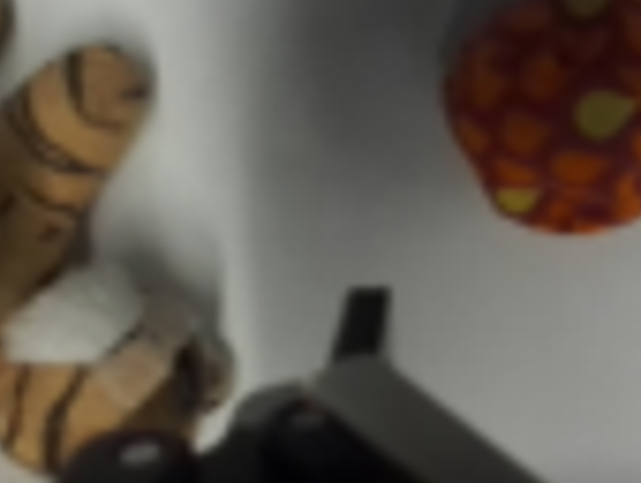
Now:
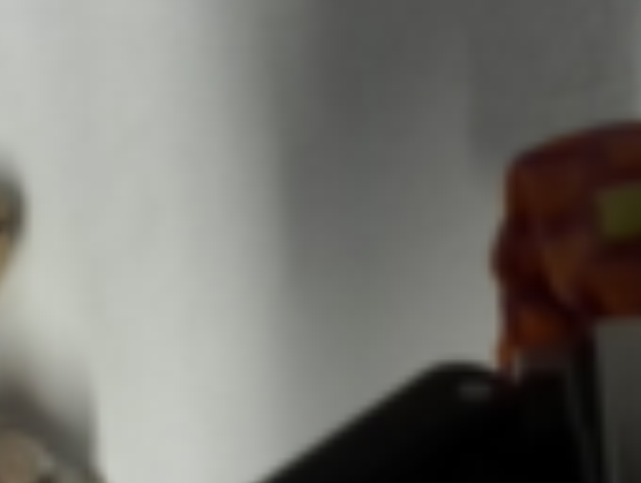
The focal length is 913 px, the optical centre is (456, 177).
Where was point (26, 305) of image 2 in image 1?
[156, 172]
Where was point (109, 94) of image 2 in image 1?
out of view
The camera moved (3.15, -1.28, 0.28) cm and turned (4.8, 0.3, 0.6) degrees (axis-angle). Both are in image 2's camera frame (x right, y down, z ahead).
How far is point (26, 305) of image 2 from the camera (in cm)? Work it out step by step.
Same point in image 1: (156, 172)
Lens distortion: small
Corrected for the turn = (156, 172) rotated by (-4.8, -0.3, -0.6) degrees = (150, 252)
Disparity in x = 150 − 26 = 124 px
Pixels from centre = 150 − 456 = -306 px
Depth = (focal length × move right − pixels from centre × move ahead) / disparity = (913 × 3.15 − (-306) × 0.28) / 124 = (2875.95 − (-85.68)) / 124 = 2961.63 / 124 = 23.9 cm
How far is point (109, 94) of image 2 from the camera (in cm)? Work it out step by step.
Same point in image 1: out of view, so can't triangulate
Estimated depth ≈ 23.1 cm
